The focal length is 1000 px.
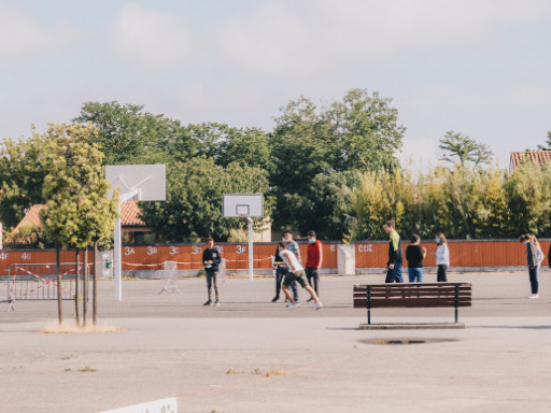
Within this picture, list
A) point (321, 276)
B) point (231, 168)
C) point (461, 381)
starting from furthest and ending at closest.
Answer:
point (231, 168), point (321, 276), point (461, 381)

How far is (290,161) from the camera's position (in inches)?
3098

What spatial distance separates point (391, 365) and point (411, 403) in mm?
2865

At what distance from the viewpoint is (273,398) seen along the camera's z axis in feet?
28.7

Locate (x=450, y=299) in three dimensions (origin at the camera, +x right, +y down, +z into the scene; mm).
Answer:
(2781, 1482, 16069)

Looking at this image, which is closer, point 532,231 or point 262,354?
point 262,354

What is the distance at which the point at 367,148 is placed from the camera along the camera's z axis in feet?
258

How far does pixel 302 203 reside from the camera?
7459cm

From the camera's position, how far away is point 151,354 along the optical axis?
496 inches

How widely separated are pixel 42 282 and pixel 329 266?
14.2 m

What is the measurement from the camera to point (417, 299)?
16069 millimetres

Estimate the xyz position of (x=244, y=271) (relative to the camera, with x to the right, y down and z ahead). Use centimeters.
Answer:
(-142, 300, 4623)

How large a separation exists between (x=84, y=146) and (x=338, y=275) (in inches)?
1151

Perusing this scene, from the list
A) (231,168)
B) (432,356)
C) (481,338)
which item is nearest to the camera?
(432,356)

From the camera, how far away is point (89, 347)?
44.5 ft

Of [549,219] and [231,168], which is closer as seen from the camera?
[549,219]

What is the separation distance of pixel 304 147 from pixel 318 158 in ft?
4.62

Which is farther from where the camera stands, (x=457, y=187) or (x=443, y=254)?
(x=457, y=187)

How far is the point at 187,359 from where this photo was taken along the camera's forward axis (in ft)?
39.1

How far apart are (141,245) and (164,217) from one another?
15262 millimetres

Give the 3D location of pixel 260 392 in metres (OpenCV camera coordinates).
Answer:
(-0.13, 1.69, 9.16)

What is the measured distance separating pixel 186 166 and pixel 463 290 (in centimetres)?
4993

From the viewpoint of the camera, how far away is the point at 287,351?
1276 cm
